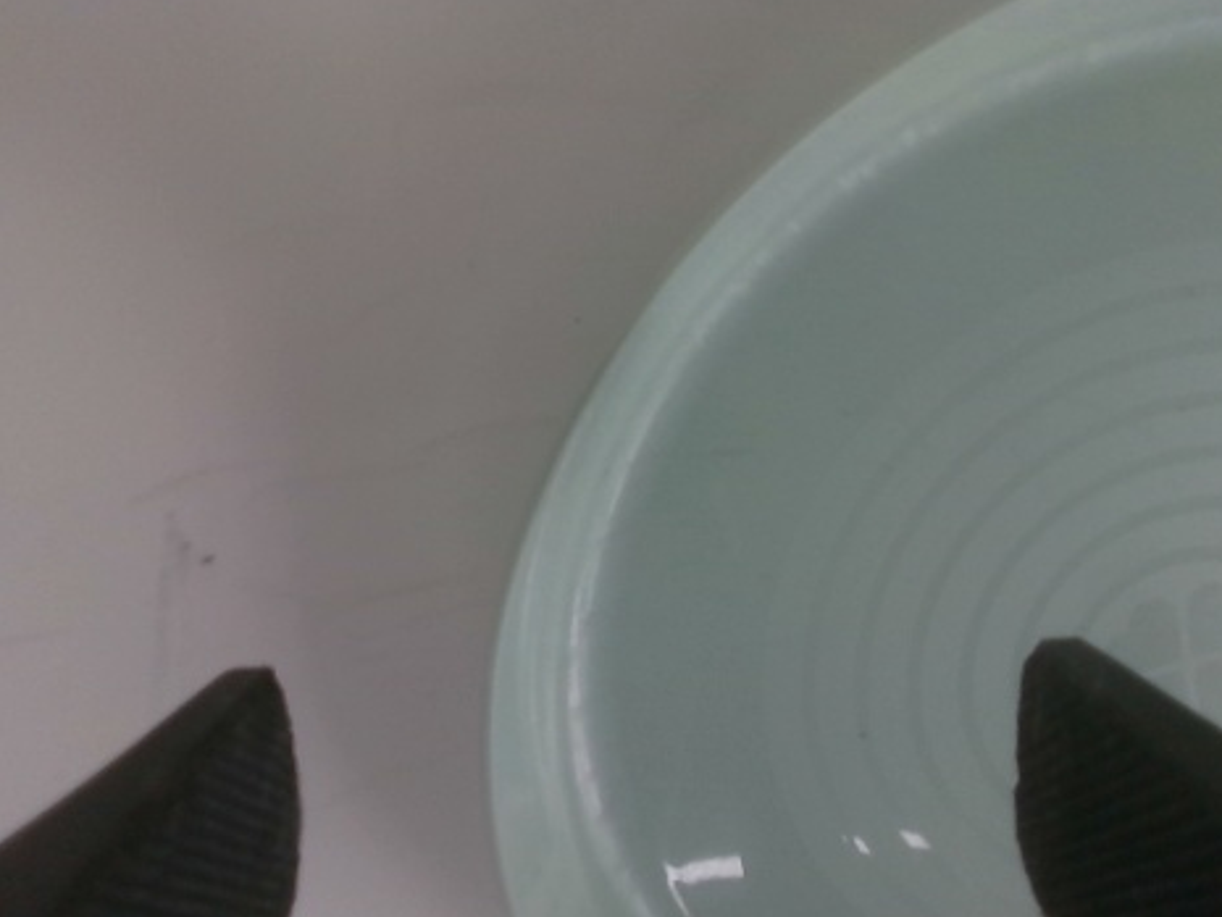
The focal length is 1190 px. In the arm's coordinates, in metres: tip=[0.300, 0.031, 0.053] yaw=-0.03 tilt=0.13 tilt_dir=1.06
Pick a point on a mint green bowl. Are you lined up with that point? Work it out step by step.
Mint green bowl: at (1031, 395)
Where the gripper would land: (655, 637)
Error right in the picture ≈ 0.045 m
Error up in the picture ≈ 0.027 m
Picture right, in the arm's axes = (cos(yaw), sin(yaw)) = (cos(-0.03), sin(-0.03)) = (1.000, -0.030)
Picture up, in the arm's axes = (-sin(yaw), cos(yaw)) = (0.030, 1.000)
Move = error right * picture right + error up * picture up = 0.045 * (1.000, -0.030) + 0.027 * (0.030, 1.000) = (0.046, 0.026) m
Goal = tip + move = (0.300, 0.031) + (0.046, 0.026) = (0.346, 0.057) m
Distance to move = sqrt(0.046^2 + 0.026^2) = 0.053 m
Lined up (within 0.02 m)? 0.053 >= 0.02, so no
